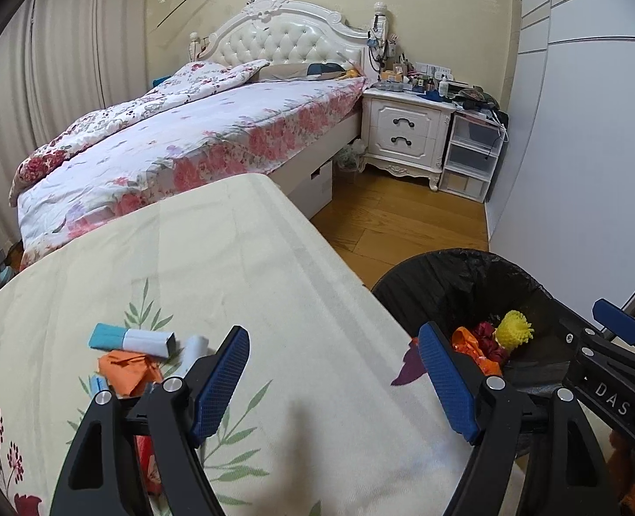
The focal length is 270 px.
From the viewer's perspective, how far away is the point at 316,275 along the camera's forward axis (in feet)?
0.68

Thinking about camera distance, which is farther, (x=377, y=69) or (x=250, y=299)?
(x=377, y=69)

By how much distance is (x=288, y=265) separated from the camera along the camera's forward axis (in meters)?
0.22

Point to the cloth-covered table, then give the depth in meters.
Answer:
(242, 272), 0.212 meters

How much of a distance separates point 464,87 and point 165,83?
7.313 ft

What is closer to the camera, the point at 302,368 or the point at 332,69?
the point at 302,368

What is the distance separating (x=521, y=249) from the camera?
28.74 inches

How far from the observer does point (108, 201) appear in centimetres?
38.5

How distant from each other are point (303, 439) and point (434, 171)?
5.356ft

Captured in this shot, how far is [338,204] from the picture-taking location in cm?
141.4

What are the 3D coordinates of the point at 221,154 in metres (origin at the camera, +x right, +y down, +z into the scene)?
(-0.251, -0.269, 0.632)

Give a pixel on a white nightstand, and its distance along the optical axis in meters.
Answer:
[406, 134], 1.383 meters

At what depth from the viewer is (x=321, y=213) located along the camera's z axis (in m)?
1.35

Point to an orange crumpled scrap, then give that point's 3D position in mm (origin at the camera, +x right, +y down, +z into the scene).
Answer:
(128, 369), at (-126, 72, 134)

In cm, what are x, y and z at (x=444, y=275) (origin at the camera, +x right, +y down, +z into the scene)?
(16.4, 2.2, 32.1)

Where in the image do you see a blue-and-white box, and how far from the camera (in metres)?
(133,338), 0.155 metres

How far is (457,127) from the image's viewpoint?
126.0 cm

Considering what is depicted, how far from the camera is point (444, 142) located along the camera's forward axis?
1.32 metres

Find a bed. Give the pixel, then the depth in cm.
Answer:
[198,132], 61.2 cm

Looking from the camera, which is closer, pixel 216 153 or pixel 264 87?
pixel 216 153

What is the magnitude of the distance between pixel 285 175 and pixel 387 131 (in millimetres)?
828

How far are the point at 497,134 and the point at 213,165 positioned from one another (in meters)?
1.46
